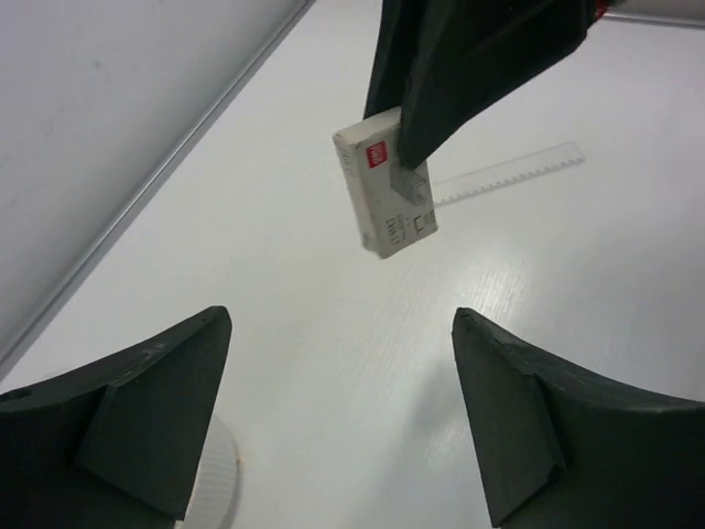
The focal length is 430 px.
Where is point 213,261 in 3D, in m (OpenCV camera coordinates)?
(-0.176, -0.011, 0.532)

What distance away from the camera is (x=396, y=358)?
0.431m

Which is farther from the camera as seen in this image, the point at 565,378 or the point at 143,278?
the point at 143,278

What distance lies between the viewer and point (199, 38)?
2.207 ft

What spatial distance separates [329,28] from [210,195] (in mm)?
378

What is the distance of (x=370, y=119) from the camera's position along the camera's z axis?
0.160m

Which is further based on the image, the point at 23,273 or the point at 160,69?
the point at 160,69

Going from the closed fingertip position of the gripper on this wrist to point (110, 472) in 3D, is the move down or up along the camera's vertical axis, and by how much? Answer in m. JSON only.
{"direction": "down", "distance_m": 0.022}

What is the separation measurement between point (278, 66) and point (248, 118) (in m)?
0.121

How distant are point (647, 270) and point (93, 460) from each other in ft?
1.603

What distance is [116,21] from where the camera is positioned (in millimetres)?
560

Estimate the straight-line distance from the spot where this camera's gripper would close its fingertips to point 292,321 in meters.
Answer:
0.331

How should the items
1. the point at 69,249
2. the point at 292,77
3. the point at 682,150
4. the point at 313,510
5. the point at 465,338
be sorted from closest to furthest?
the point at 465,338, the point at 313,510, the point at 682,150, the point at 69,249, the point at 292,77

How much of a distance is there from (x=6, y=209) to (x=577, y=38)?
62.4cm

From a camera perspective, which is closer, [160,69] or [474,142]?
[474,142]

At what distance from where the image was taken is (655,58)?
0.560m

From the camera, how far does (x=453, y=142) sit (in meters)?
0.554

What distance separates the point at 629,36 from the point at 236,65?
61.1 cm

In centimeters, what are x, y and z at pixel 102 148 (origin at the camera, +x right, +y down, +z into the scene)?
(-35.3, -17.1, 59.6)

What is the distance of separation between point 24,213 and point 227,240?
257 millimetres

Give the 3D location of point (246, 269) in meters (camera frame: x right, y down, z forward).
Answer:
(-0.131, -0.001, 0.518)

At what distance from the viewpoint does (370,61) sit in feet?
2.188

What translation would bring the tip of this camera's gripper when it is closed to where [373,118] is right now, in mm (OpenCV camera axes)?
(13, -73, 10)

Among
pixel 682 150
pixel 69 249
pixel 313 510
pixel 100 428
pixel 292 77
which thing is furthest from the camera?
pixel 292 77

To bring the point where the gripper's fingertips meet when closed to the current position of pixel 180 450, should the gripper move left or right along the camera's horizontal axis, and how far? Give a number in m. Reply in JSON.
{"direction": "left", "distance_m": 0.040}

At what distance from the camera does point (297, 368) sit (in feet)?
1.459

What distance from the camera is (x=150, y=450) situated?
96mm
